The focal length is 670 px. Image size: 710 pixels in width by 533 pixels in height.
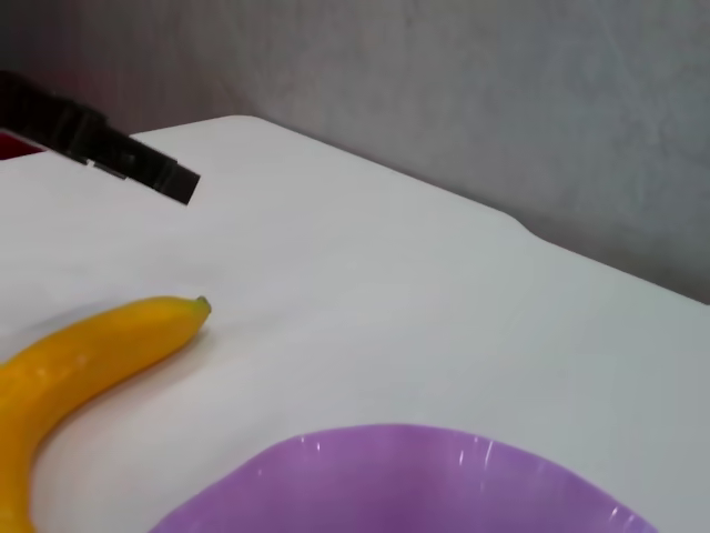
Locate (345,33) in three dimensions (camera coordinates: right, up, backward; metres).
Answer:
(-0.019, 0.262, -0.757)

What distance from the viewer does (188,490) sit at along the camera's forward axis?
1.062 feet

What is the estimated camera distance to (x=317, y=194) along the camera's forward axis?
0.671 metres

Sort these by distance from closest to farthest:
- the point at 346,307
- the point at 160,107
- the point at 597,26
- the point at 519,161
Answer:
the point at 346,307
the point at 597,26
the point at 519,161
the point at 160,107

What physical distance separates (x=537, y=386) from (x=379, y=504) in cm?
15.9

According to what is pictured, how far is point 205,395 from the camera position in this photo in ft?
1.263

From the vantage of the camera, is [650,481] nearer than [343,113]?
Yes

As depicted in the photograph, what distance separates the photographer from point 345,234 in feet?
1.940

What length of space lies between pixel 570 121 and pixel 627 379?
0.252 m

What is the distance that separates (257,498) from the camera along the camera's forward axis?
0.293 m

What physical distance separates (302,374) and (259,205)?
0.863 ft

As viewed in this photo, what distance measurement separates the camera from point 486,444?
29.0 centimetres

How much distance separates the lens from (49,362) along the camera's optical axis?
358mm

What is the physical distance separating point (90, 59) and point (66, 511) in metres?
1.119

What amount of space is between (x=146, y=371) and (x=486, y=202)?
40.0 centimetres

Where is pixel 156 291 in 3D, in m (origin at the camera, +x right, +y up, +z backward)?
(-0.147, -0.017, -0.481)

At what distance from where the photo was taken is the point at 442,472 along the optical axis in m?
0.294

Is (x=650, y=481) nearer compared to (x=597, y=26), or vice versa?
(x=650, y=481)

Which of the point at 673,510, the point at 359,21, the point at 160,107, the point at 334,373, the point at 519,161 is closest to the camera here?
the point at 673,510

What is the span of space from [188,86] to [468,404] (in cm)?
78.7

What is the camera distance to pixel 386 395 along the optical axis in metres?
0.397

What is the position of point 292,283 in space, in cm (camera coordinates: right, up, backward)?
(-5.3, -1.2, -50.6)

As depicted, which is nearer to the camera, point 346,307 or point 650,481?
point 650,481
